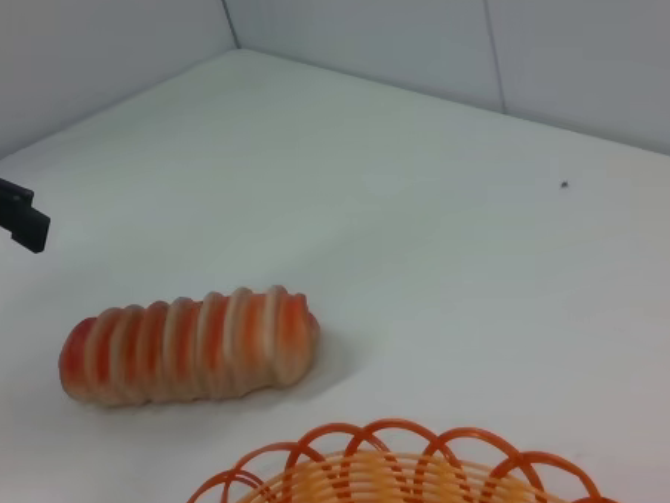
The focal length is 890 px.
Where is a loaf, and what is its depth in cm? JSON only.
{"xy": [190, 346], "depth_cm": 45.7}
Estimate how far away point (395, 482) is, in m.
0.356
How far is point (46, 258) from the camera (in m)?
0.682
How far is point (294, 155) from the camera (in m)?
0.710
